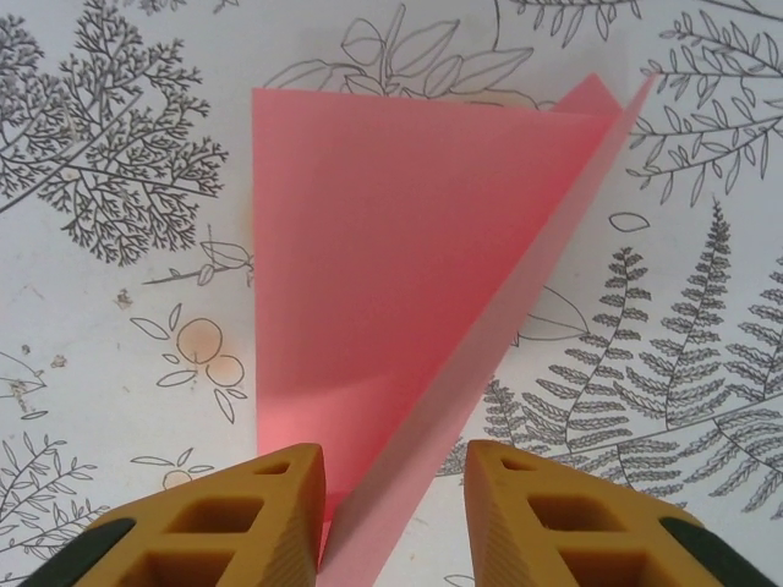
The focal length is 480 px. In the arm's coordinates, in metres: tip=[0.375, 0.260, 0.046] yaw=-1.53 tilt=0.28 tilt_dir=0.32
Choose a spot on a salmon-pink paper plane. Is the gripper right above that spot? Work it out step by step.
Salmon-pink paper plane: pixel (417, 220)
Spot straight below the gripper: (404, 407)
Error right in the image ≈ 0.004 m
Error up in the image ≈ 0.046 m
Image right, in the arm's axes = (cos(yaw), sin(yaw)) = (cos(-1.53), sin(-1.53)) = (0.041, -0.999)
Image up, in the arm's axes = (-sin(yaw), cos(yaw)) = (0.999, 0.041)
Move = error right * image right + error up * image up = 0.004 * (0.041, -0.999) + 0.046 * (0.999, 0.041) = (0.046, -0.002) m
Target = tip + move = (0.375, 0.260) + (0.046, -0.002) = (0.421, 0.258) m
Length of the move = sqrt(0.046^2 + (-0.002)^2) = 0.046 m
Lined up (within 0.02 m)? 0.046 >= 0.02, so no
